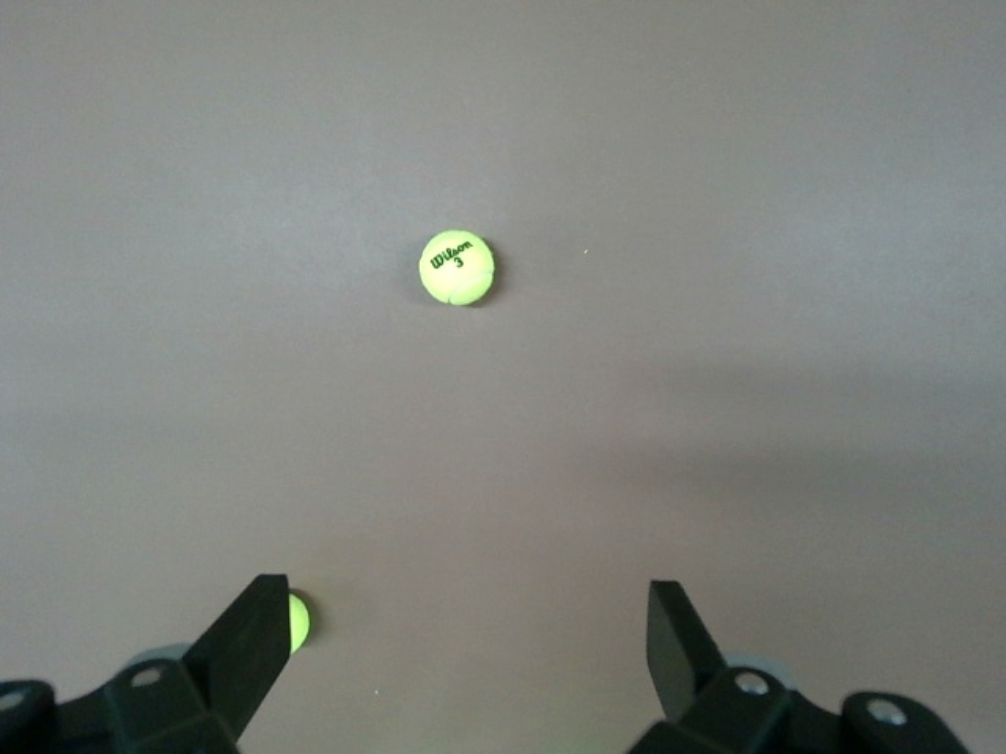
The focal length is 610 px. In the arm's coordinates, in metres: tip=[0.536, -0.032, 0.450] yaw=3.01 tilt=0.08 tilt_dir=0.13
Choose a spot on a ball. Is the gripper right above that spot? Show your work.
Ball: pixel (459, 267)
Where the gripper would land: (533, 395)
Offset right in the picture ≈ -0.061 m
Offset up in the picture ≈ 0.125 m
Picture right, in the arm's axes = (cos(yaw), sin(yaw)) = (cos(3.01), sin(3.01)) = (-0.991, 0.131)
Picture up, in the arm's axes = (-sin(yaw), cos(yaw)) = (-0.131, -0.991)
Move = offset right · picture right + offset up · picture up = -0.061 · (-0.991, 0.131) + 0.125 · (-0.131, -0.991) = (0.044, -0.132) m
Goal = tip + move = (0.536, -0.032) + (0.044, -0.132) = (0.580, -0.164) m
Distance to move = √(0.044² + (-0.132)²) = 0.139 m
Lined up (within 0.02 m)? 0.139 ≥ 0.02, so no
